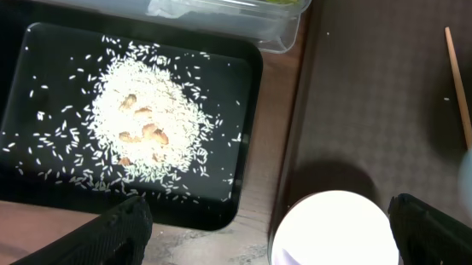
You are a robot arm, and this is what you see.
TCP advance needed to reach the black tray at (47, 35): 9.3 inches
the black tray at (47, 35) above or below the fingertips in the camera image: Above
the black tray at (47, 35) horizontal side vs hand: Left
